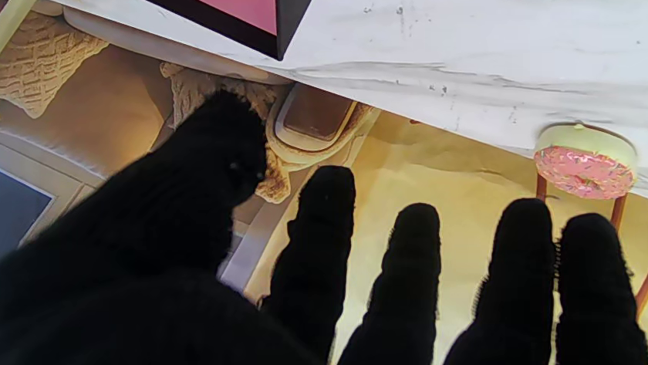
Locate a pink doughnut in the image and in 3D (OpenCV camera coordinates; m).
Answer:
[584, 166], at (0.218, -0.013, 0.337)

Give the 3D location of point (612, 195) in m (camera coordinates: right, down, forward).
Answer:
(0.259, 0.012, 0.361)

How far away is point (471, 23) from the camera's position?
0.272 metres

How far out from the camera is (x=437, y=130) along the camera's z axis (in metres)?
0.568

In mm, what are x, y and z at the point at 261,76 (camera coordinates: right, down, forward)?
(-95, -165, 655)

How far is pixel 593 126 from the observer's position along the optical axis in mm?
329

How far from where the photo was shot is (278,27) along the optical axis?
0.725 ft

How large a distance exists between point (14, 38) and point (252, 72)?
0.494 meters

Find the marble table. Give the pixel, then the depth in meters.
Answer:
[596,34], 0.232 meters

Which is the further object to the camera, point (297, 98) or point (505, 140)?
point (297, 98)

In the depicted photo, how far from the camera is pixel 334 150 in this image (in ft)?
1.936

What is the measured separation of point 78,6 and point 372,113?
439 mm

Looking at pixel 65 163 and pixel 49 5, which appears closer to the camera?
pixel 65 163

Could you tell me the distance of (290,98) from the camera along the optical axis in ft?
2.093

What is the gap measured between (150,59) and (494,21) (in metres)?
0.629

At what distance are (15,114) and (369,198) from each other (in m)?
0.636

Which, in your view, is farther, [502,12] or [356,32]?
[356,32]

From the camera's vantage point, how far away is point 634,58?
0.774 feet

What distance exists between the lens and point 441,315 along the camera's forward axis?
498 mm
